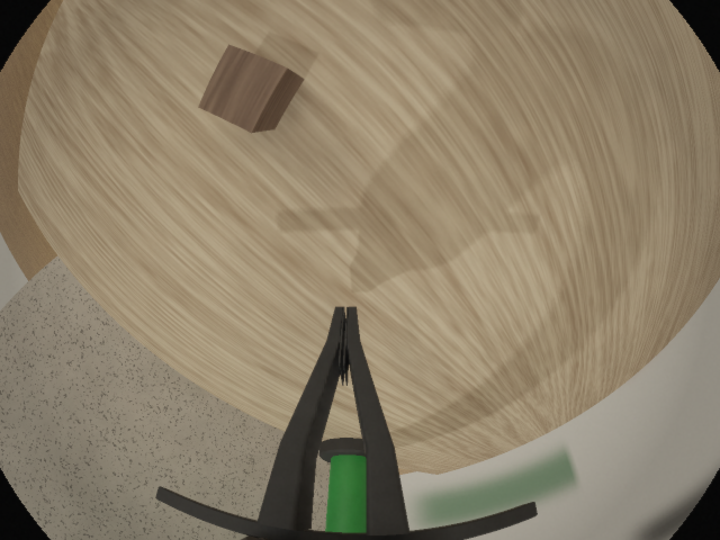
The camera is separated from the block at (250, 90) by 0.069 meters.
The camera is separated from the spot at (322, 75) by 0.088 meters.
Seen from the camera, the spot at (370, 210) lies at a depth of 0.123 meters.
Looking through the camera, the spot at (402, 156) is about 0.108 meters away.
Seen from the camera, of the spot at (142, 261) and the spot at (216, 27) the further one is the spot at (142, 261).
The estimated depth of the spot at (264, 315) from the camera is 0.163 meters.
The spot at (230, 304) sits 0.159 meters from the camera.
